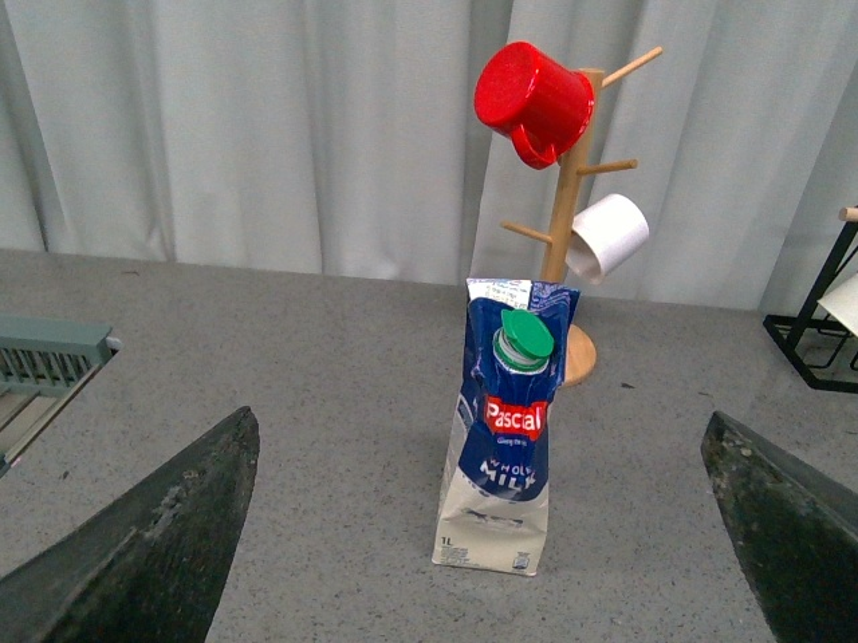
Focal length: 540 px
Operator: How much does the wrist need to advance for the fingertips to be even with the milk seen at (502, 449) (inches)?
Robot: approximately 5.3 inches
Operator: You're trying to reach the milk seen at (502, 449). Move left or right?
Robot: right
